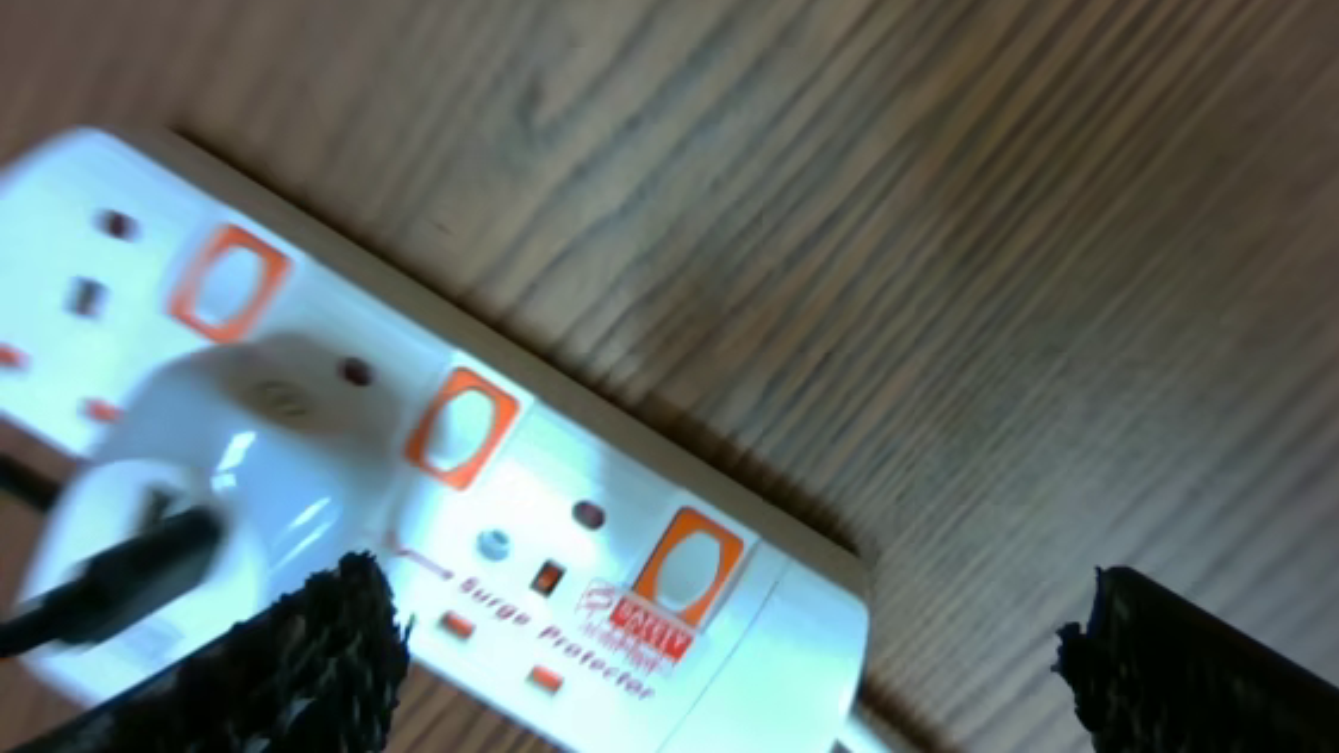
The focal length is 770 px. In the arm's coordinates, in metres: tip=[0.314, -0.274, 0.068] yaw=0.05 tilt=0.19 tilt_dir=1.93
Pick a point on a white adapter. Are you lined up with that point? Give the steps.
White adapter: at (263, 384)
Spot straight below the gripper: (778, 387)
Offset right in the image ≈ -0.089 m
Offset up in the image ≈ 0.012 m
Image right, in the arm's axes = (cos(yaw), sin(yaw)) = (cos(0.05), sin(0.05)) = (0.999, 0.050)
Image up, in the arm's axes = (-sin(yaw), cos(yaw)) = (-0.050, 0.999)
Move = offset right * image right + offset up * image up = -0.089 * (0.999, 0.050) + 0.012 * (-0.050, 0.999) = (-0.090, 0.008) m
Target = tip + move = (0.314, -0.274) + (-0.090, 0.008) = (0.224, -0.266) m
Distance to move = sqrt((-0.090)^2 + 0.008^2) = 0.090 m
Lined up (within 0.02 m)? 0.090 >= 0.02, so no
